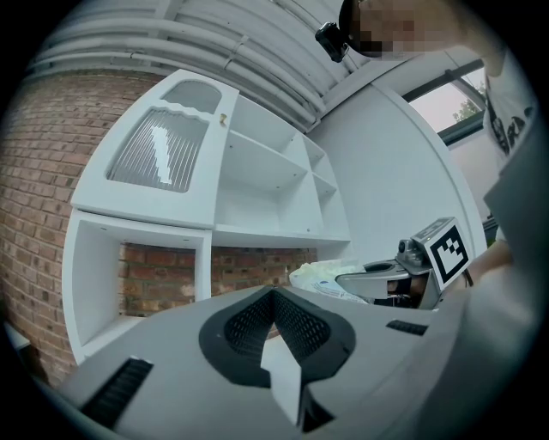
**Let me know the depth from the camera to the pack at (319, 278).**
Somewhere near 18 centimeters.

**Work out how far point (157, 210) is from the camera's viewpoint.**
About 18 centimeters from the camera.

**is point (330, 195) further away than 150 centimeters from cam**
No

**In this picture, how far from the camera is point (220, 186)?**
Somewhere near 55 centimeters.

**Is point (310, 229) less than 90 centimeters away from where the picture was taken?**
Yes

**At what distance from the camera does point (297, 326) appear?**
Its depth is about 7 centimeters.

